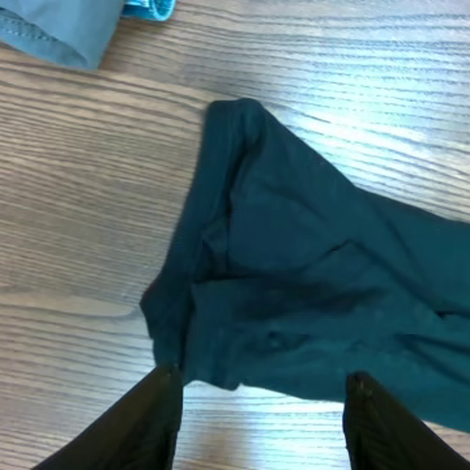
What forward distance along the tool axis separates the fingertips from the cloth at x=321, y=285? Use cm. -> Measured along the approach axis, the fingertips are short of the cloth at x=321, y=285 by 18.6 cm.
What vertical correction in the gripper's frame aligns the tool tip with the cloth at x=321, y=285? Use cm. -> The TCP, moving up or down in gripper coordinates to center on the cloth at x=321, y=285, needs to go 9.3 cm down.
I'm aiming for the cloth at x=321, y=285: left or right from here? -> With the gripper as reference, the cloth at x=321, y=285 sits to the right.
